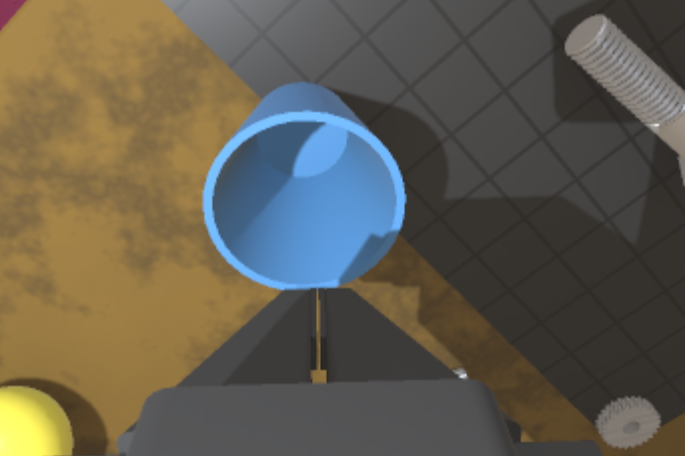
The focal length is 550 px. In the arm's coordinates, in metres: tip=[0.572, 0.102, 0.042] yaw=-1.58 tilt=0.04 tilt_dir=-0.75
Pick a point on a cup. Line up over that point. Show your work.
Cup: at (303, 193)
Going straight down, the gripper lands at: (306, 131)
Gap right in the image ≈ -0.003 m
Gap up in the image ≈ -0.024 m
Image right, in the arm's axes = (cos(yaw), sin(yaw)) = (cos(-1.58), sin(-1.58)) = (-0.009, -1.000)
Image up, in the arm's axes = (-sin(yaw), cos(yaw)) = (1.000, -0.009)
Move = gap right × image right + gap up × image up = -0.003 × (-0.009, -1.000) + (-0.024) × (1.000, -0.009) = (-0.024, 0.003) m
New position = tip + move = (0.572, 0.102) + (-0.024, 0.003) = (0.548, 0.105) m
Distance to move = √((-0.024)² + 0.003²) = 0.024 m
Lined up before the move (within 0.02 m)? 0.024 ≥ 0.02, so no
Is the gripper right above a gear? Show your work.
Gear: at (627, 423)
Going straight down, the gripper lands at: (306, 131)
Gap right in the image ≈ 0.191 m
Gap up in the image ≈ -0.197 m
Image right, in the arm's axes = (cos(yaw), sin(yaw)) = (cos(-1.58), sin(-1.58)) = (-0.009, -1.000)
Image up, in the arm's axes = (-sin(yaw), cos(yaw)) = (1.000, -0.009)
Move = gap right × image right + gap up × image up = 0.191 × (-0.009, -1.000) + (-0.197) × (1.000, -0.009) = (-0.199, -0.189) m
New position = tip + move = (0.572, 0.102) + (-0.199, -0.189) = (0.373, -0.087) m
Distance to move = √((-0.199)² + (-0.189)²) = 0.274 m
Lined up (within 0.02 m)? 0.274 ≥ 0.02, so no
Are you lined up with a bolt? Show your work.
Bolt: at (673, 115)
Going straight down, the gripper lands at: (306, 131)
Gap right in the image ≈ 0.153 m
Gap up in the image ≈ 0.008 m
Image right, in the arm's axes = (cos(yaw), sin(yaw)) = (cos(-1.58), sin(-1.58)) = (-0.009, -1.000)
Image up, in the arm's axes = (-sin(yaw), cos(yaw)) = (1.000, -0.009)
Move = gap right × image right + gap up × image up = 0.153 × (-0.009, -1.000) + 0.008 × (1.000, -0.009) = (0.007, -0.153) m
New position = tip + move = (0.572, 0.102) + (0.007, -0.153) = (0.579, -0.051) m
Distance to move = √(0.007² + (-0.153)²) = 0.153 m
Lined up (within 0.02 m)? 0.153 ≥ 0.02, so no
